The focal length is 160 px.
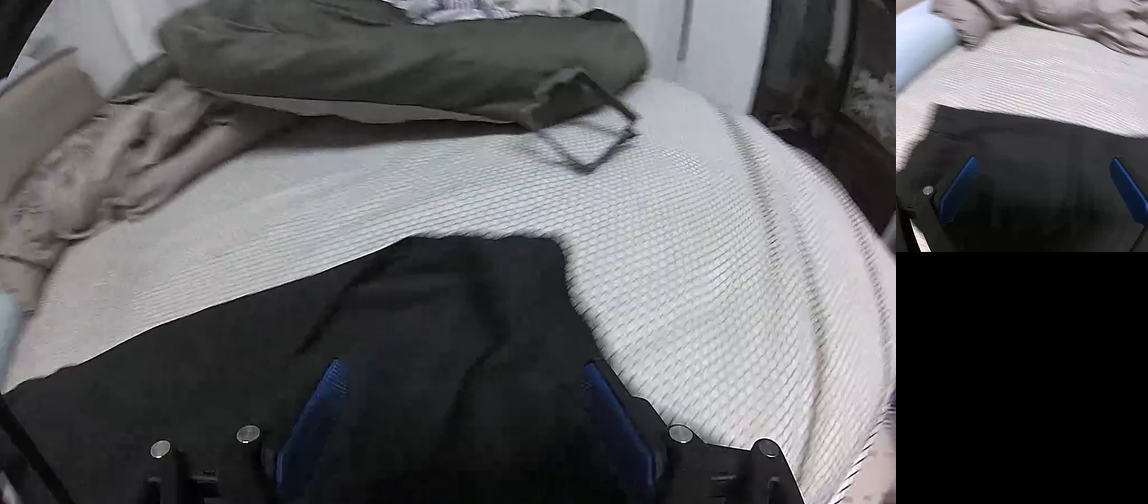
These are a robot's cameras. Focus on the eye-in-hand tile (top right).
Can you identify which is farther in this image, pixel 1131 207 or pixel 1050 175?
pixel 1050 175

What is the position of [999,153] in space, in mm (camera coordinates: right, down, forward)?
(-29, 36, 211)

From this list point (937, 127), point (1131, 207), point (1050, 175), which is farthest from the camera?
point (937, 127)

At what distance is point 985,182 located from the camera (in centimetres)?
18.7

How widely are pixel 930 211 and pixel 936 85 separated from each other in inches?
12.93

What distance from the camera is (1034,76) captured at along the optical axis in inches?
13.02

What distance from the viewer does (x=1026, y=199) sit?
0.562 feet

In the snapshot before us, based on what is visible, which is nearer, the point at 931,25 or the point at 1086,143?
the point at 1086,143

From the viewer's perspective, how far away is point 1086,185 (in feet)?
0.563

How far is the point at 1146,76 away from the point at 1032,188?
41.2 cm

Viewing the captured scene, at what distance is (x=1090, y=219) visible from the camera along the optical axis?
146 millimetres

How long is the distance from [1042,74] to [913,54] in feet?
1.178

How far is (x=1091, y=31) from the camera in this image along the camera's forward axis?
46.4 centimetres

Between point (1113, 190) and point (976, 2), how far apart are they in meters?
0.626

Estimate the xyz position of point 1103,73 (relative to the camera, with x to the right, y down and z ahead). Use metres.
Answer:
(0.191, -0.124, 0.335)

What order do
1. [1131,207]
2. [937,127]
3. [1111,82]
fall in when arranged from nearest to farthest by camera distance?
[1131,207]
[937,127]
[1111,82]

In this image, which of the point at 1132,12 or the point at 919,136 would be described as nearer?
the point at 919,136

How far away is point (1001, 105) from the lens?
0.916ft

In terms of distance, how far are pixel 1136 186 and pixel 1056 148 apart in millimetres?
131

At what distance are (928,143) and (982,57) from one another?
0.262 meters

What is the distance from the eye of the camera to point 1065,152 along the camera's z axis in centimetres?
19.7

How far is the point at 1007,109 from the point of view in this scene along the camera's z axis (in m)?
0.274

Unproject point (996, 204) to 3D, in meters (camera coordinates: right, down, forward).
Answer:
(-0.031, 0.089, 0.169)
